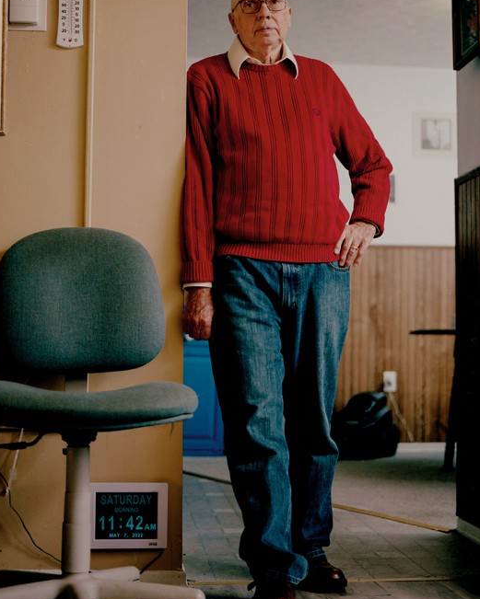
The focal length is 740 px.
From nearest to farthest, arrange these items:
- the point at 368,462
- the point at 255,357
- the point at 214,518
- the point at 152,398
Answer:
the point at 152,398 < the point at 255,357 < the point at 214,518 < the point at 368,462

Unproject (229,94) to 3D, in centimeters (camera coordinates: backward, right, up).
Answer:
(-186, -3, 52)

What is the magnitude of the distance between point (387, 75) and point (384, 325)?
68.4 inches

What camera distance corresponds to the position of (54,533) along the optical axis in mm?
1901

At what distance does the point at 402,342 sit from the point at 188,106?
3399 mm

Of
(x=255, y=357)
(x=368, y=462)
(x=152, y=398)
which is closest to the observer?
(x=152, y=398)

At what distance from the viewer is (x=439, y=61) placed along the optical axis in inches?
195

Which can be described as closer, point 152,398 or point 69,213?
point 152,398

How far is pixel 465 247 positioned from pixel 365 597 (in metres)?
1.26

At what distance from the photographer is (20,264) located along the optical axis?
1.76 m

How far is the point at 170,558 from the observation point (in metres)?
1.93

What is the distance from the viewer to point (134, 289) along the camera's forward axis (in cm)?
177

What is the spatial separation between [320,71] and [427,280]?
3.32m

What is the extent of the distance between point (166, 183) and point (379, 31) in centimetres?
305

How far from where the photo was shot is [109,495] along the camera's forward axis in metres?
1.91

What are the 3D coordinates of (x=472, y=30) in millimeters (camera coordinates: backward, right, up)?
(-2408, 771, 893)

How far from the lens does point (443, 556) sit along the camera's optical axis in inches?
87.1

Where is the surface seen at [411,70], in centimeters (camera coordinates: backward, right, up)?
(-510, 120, 161)

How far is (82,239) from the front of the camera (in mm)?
1803

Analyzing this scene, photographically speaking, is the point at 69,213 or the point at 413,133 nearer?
the point at 69,213

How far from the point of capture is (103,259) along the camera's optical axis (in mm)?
1784

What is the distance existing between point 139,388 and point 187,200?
1.76 feet

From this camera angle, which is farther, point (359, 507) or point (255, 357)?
point (359, 507)
